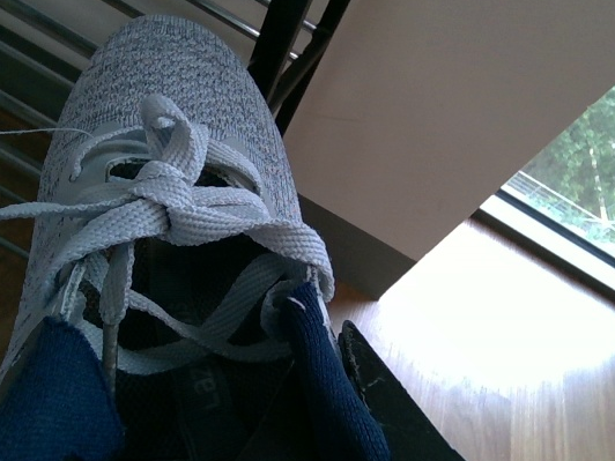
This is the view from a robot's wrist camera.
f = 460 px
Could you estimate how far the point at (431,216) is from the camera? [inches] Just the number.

21.0

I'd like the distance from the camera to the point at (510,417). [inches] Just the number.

26.5

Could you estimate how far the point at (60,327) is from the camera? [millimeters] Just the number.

70

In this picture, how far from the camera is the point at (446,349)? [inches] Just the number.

27.5

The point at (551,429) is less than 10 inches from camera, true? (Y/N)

N.

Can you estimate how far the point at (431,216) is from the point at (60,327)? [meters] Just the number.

0.498

